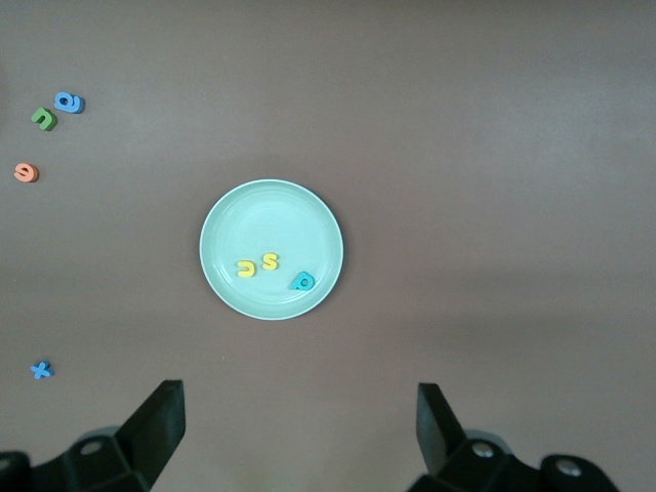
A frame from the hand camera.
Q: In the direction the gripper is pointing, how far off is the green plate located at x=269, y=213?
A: Around 0.407 m.
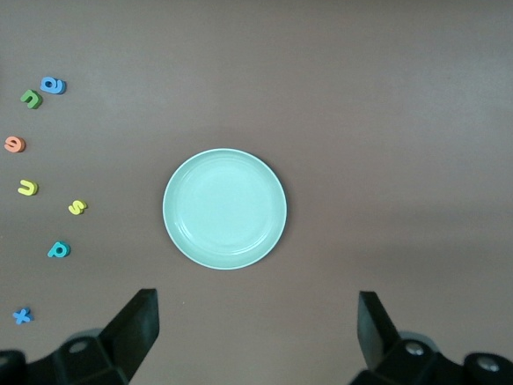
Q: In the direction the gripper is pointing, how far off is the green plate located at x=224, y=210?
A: Around 0.403 m.
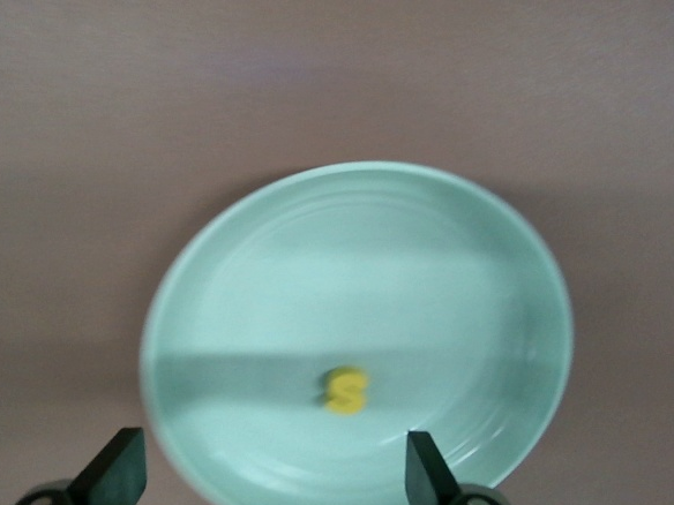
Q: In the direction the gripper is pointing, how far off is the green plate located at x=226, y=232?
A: Around 0.031 m.
